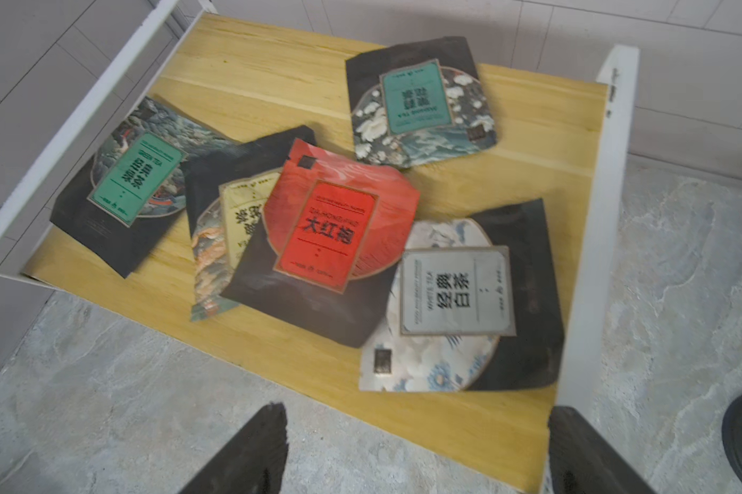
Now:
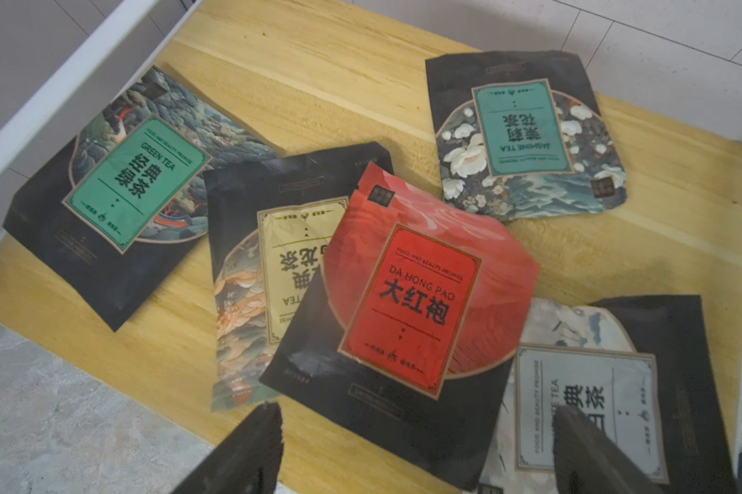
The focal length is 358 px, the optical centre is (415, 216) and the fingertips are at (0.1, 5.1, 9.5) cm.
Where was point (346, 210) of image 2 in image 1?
[281, 175]
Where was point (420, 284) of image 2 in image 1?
[333, 218]
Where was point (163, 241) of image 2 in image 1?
[155, 215]
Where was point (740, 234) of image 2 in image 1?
[590, 153]
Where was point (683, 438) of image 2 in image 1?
[529, 303]
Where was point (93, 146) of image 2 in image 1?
[106, 158]
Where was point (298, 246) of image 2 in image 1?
[247, 205]
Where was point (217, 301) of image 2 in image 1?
[194, 251]
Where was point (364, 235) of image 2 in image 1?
[293, 190]
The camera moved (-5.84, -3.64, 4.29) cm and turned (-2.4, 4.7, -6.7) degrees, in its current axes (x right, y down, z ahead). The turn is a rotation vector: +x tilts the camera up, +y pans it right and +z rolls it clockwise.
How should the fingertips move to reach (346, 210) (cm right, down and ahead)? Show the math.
In image 1: (281, 175)
Lens distortion: small
Without the rotation = (281, 175) rotated by (2.4, -4.7, 6.7) degrees = (252, 140)
Disparity in x = 252 − 346 = -94 px
Pixels from centre = 252 − 415 = -163 px
Depth = (focal length × move right − pixels from centre × move ahead) ÷ disparity = (358 × (-5.84) − (-163) × 4.29) ÷ (-94) = (-2090.72 − (-699.27)) ÷ (-94) = -1391.45 ÷ (-94) = 14.8 cm
Right of the camera = (x − centre x) × depth ÷ focal length = (346 − 415) × 14.8 ÷ 358 = -2.9 cm
Down from the camera = (y − centre y) × depth ÷ focal length = (210 − 216) × 14.8 ÷ 358 = -0.2 cm
From the fingertips = (right, down, depth) − fingertips = (-2.9, -0.2, 14.8) − (0.1, 5.1, 9.5) = (-3.0, -5.3, 5.3) cm
Is that point where the fingertips would close? no
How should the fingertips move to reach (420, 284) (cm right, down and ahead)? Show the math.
In image 1: (333, 218)
Lens distortion: small
Without the rotation = (333, 218) rotated by (2.4, -4.7, 6.7) degrees = (303, 191)
Disparity in x = 303 − 420 = -117 px
Pixels from centre = 303 − 415 = -112 px
Depth = (focal length × move right − pixels from centre × move ahead) ÷ disparity = (358 × (-5.84) − (-112) × 4.29) ÷ (-117) = (-2090.72 − (-480.48)) ÷ (-117) = -1610.24 ÷ (-117) = 13.8 cm
Right of the camera = (x − centre x) × depth ÷ focal length = (420 − 415) × 13.8 ÷ 358 = 0.2 cm
Down from the camera = (y − centre y) × depth ÷ focal length = (284 − 216) × 13.8 ÷ 358 = 2.6 cm
From the fingertips = (right, down, depth) − fingertips = (0.2, 2.6, 13.8) − (0.1, 5.1, 9.5) = (0.1, -2.5, 4.3) cm
Is that point where the fingertips would close? no
